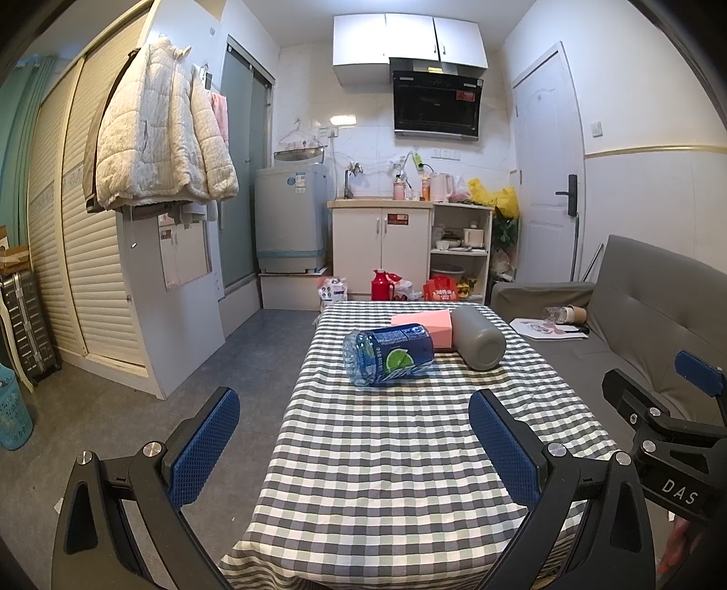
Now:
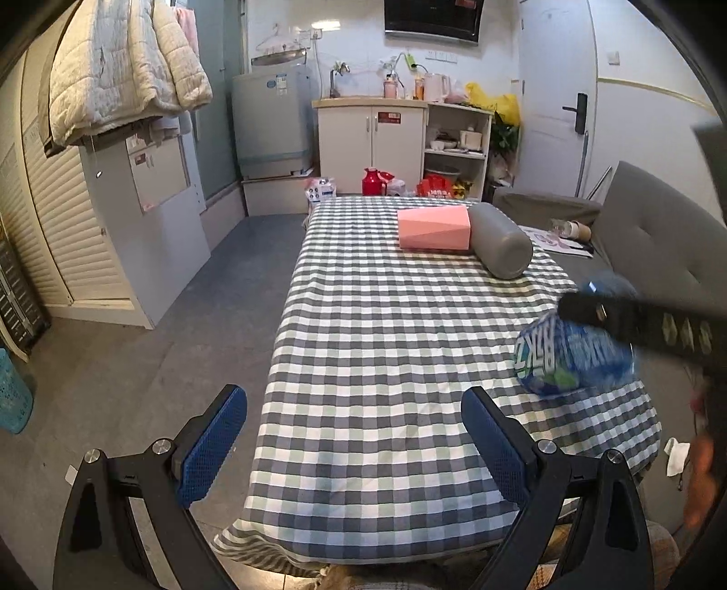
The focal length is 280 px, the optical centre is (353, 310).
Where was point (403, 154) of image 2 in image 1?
[410, 256]
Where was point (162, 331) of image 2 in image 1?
[173, 403]
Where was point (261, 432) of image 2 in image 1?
[267, 479]
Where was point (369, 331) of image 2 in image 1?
[359, 414]
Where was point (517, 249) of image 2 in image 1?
[491, 343]
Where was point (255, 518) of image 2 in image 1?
[254, 539]
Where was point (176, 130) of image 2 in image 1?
[203, 216]
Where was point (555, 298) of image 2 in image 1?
[528, 382]
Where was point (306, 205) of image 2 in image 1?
[318, 303]
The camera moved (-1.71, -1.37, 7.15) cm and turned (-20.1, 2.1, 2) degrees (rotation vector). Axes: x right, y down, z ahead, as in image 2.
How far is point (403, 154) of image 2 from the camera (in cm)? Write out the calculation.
Match in image 1: (410, 256)
Lens distortion: too large to triangulate
Depth ≈ 166.4 cm
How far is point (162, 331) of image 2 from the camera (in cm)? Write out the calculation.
Match in image 1: (173, 403)
Lens distortion: too large to triangulate
Depth ≈ 99.5 cm
